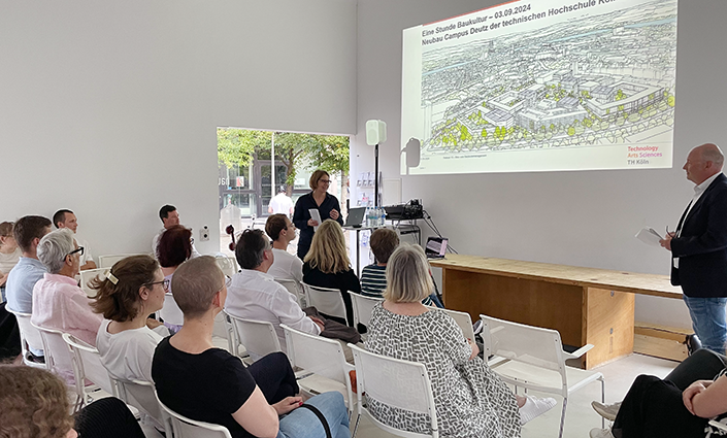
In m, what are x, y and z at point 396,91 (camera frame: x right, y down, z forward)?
(0.45, -1.76, 7.46)

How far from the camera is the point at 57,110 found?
5773 millimetres

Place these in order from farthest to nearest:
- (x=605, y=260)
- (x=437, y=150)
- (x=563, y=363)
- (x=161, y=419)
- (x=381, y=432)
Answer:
(x=437, y=150) → (x=605, y=260) → (x=381, y=432) → (x=563, y=363) → (x=161, y=419)

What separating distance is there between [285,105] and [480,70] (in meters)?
2.61

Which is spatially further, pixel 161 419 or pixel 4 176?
pixel 4 176

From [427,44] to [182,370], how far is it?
20.0ft

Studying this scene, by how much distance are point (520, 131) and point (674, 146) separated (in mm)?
1600

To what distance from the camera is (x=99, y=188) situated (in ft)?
19.9

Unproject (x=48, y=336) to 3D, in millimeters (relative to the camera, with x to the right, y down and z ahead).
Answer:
(-1567, 586, 2705)

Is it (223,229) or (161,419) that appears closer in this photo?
(161,419)

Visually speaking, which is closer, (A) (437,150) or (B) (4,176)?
(B) (4,176)

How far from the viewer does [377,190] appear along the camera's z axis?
304 inches

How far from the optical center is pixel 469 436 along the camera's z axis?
7.39 ft

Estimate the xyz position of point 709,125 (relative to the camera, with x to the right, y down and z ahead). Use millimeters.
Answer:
(2987, -809, 4680)

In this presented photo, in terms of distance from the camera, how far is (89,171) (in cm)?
598

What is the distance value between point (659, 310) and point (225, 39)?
573 cm

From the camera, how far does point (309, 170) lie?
8.93 m

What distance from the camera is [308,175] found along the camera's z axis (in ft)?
28.6

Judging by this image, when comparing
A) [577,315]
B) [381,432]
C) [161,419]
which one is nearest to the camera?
[161,419]

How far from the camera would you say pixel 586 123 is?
5.48 metres

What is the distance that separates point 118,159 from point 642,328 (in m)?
5.70

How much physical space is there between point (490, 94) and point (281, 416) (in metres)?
5.09

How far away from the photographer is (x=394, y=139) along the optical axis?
7512 millimetres
